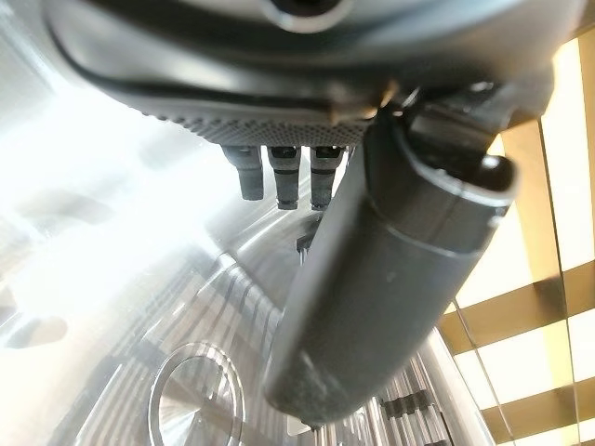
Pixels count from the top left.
Estimate the real-world distance between the point at (x=244, y=186) and the point at (x=375, y=363). Give it in cm. No need to be exact. 13
Looking at this photo, what's the depth of the point at (x=437, y=166)? Give it in cm. No need to be exact. 5
camera to the point at (x=337, y=116) longer than camera to the point at (x=244, y=186)? True or false? False.
What's the distance to the point at (x=375, y=363) from the camera position? Give it in cm. No need to be exact. 7
What distance separates the point at (x=223, y=43) from the camera? Give it in cm. No need to be exact. 4
